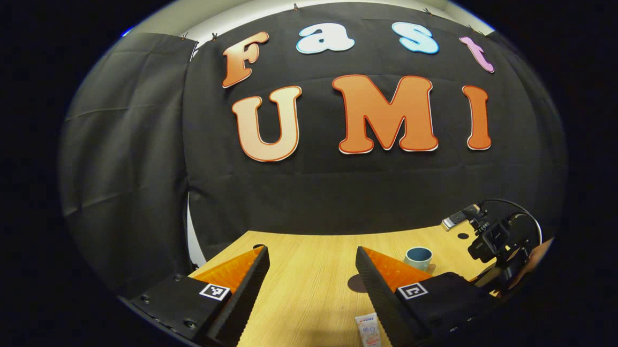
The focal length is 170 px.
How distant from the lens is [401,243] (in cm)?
48.6

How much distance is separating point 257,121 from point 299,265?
59.2 centimetres

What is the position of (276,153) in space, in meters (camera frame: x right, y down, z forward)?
(-0.121, -0.085, 0.615)

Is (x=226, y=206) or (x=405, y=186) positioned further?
(x=226, y=206)

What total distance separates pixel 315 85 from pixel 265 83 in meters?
0.242

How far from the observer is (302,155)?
591 millimetres

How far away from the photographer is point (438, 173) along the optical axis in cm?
49.2

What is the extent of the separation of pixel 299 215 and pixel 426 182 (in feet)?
1.648

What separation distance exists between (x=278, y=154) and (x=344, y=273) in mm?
494

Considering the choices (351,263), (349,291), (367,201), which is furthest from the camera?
(367,201)

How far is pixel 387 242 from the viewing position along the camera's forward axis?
51.3cm

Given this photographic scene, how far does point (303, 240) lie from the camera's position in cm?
60.3

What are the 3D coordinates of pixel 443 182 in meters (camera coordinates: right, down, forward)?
(0.502, 0.037, 0.495)

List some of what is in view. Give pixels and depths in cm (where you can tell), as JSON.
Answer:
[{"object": "cup", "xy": [418, 257]}, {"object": "toothpaste tube", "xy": [369, 333]}, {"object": "coaster", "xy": [356, 284], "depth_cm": 33.3}]

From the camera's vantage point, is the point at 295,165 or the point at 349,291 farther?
the point at 295,165

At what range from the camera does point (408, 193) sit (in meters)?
0.533

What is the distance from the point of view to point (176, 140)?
2.048 feet

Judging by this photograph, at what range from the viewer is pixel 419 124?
463mm
